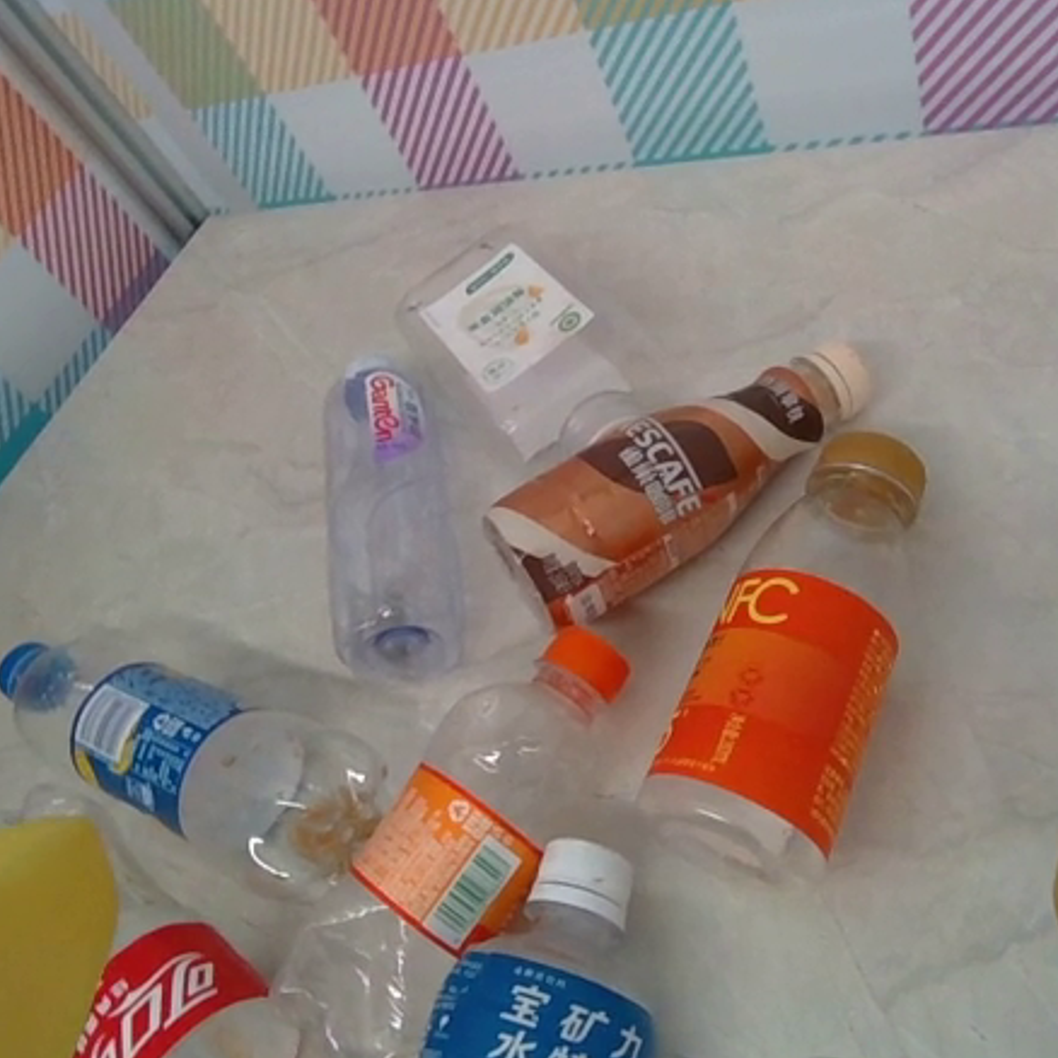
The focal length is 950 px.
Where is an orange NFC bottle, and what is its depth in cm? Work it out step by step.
Location: (752, 776)
Opposite edges: (717, 616), (888, 678)
Apparent span = √((888 − 717)² + (678 − 616)²) = 182 px
Actual span ≈ 5.5 cm
Depth = focal length × actual span / apparent span = 950 × 5.5 / 182 = 28.7 cm
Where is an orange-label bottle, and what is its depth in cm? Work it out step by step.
Location: (779, 706)
Opposite edges: (699, 659), (866, 735)
Apparent span = √((866 − 699)² + (735 − 659)²) = 183 px
Actual span ≈ 5.4 cm
Depth = focal length × actual span / apparent span = 950 × 5.4 / 183 = 28.0 cm
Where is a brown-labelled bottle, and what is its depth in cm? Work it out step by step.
Location: (602, 525)
Opposite edges: (647, 416), (730, 522)
Apparent span = √((730 − 647)² + (522 − 416)²) = 135 px
Actual span ≈ 5.2 cm
Depth = focal length × actual span / apparent span = 950 × 5.2 / 135 = 36.6 cm
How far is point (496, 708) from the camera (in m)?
0.324
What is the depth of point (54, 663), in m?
0.445
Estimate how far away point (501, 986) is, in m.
0.258
